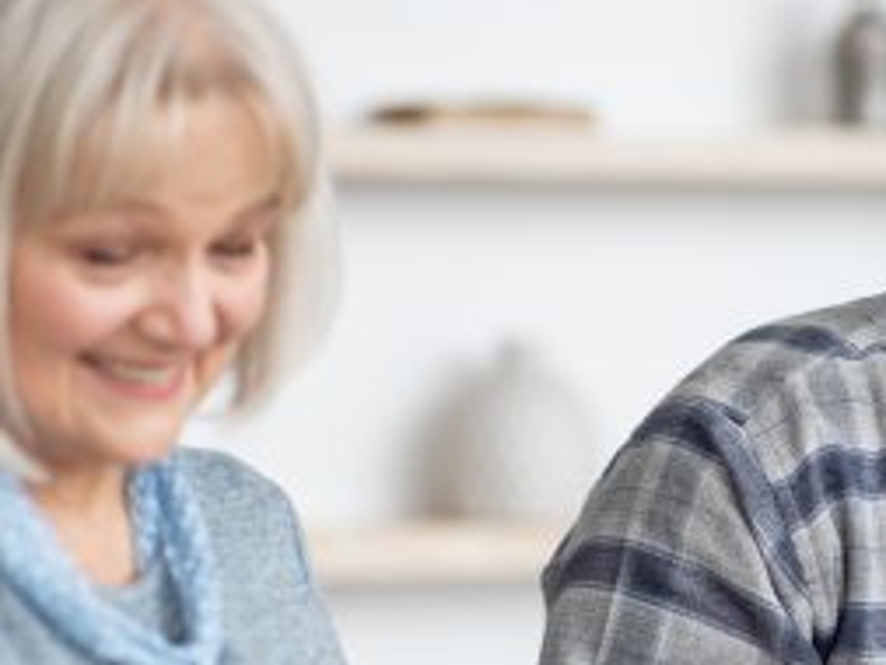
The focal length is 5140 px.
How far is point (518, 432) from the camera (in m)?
3.748
